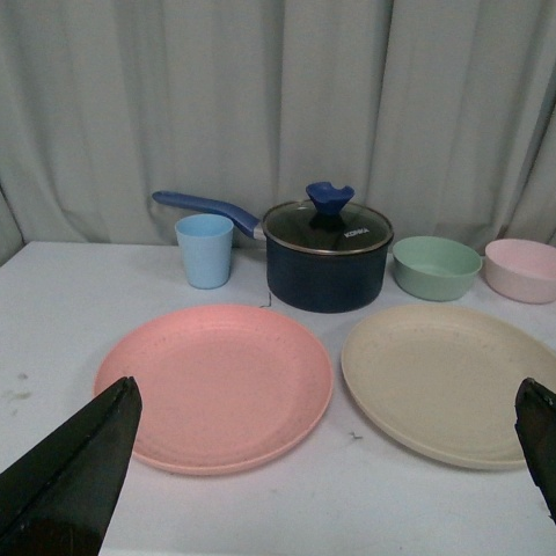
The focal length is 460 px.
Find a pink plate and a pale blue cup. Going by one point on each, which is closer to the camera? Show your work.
Pink plate: pixel (234, 379), depth: about 46.9 cm
Pale blue cup: pixel (203, 234), depth: about 63.5 cm
Comparison: 46.9 < 63.5
Closer to the camera: pink plate
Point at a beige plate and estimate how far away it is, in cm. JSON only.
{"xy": [434, 373], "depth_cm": 48.0}
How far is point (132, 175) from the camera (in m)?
0.64
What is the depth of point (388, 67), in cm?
55.0
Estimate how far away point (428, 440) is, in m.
0.40
